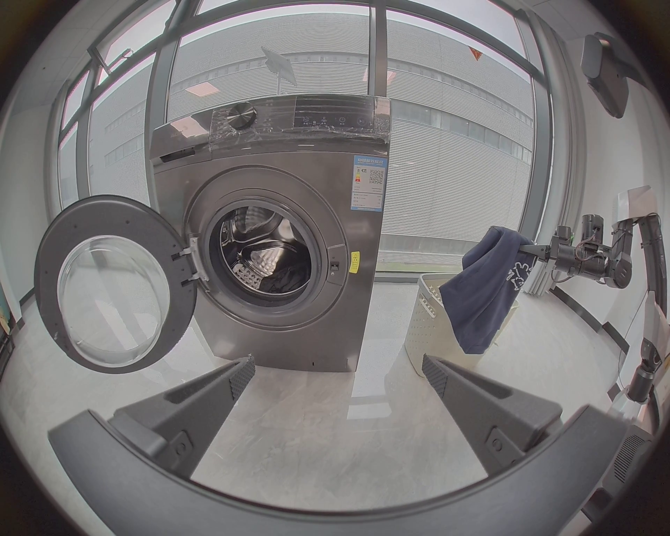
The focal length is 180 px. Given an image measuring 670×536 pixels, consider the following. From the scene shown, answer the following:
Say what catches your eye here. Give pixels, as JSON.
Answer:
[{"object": "door", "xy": [116, 282]}]

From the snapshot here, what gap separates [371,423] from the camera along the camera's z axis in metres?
0.47

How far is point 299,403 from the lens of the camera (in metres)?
0.52

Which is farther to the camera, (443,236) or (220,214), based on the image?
(443,236)

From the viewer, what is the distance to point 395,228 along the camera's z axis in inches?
46.90

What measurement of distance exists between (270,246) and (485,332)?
77.4 centimetres

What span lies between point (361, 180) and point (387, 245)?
0.96 meters

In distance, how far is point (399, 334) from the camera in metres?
0.83

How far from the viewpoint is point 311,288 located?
1.512 ft

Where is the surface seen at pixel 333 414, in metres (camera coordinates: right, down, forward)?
(-0.007, 0.487, 0.496)

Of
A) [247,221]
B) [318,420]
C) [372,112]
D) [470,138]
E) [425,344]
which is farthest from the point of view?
[470,138]

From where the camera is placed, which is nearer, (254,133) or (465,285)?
(254,133)

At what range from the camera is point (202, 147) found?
294mm

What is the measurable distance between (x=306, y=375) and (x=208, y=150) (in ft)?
2.50

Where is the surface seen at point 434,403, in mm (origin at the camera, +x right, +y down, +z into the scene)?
(360, 497, 508)

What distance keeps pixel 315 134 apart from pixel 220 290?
47.0cm

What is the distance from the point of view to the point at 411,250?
49.79 inches

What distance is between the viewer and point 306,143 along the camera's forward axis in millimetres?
304
